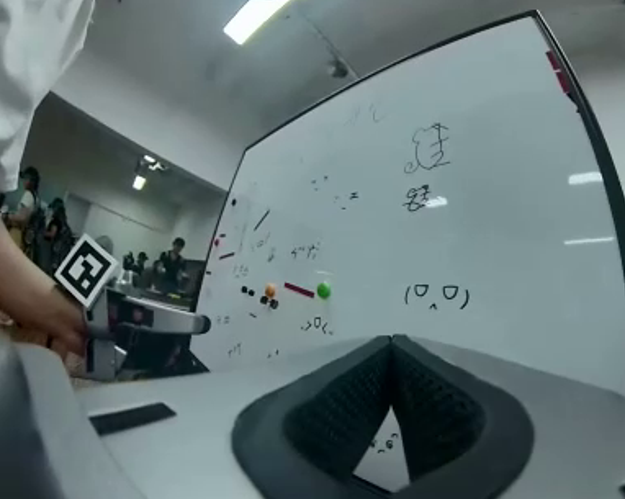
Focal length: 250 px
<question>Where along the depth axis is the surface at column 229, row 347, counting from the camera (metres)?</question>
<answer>0.702</answer>
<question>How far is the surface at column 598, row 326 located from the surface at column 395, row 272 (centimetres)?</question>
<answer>28.2</answer>
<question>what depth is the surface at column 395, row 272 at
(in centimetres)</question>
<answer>37.1</answer>
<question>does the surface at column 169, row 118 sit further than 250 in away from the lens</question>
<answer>no</answer>
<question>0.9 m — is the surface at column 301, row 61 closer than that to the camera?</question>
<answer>no</answer>
